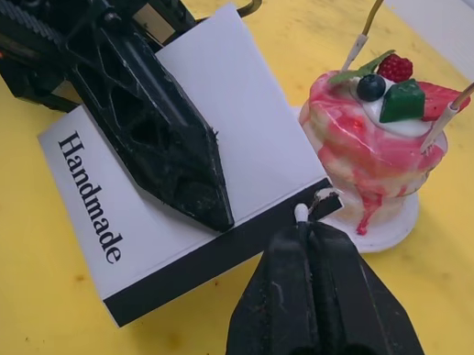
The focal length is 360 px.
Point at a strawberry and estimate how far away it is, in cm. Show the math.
Position in the image: (395, 67)
Edges: (382, 62), (411, 75)
Size in the image = √((411 - 382)² + (75 - 62)²) = 32 px
True size ≈ 1.7 cm
Distance from the camera = focal length · true size / size in the image = 360 · 1.7 / 32 = 19.1 cm
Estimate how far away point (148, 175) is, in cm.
10.9
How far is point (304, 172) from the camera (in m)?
0.11
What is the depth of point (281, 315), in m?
0.06
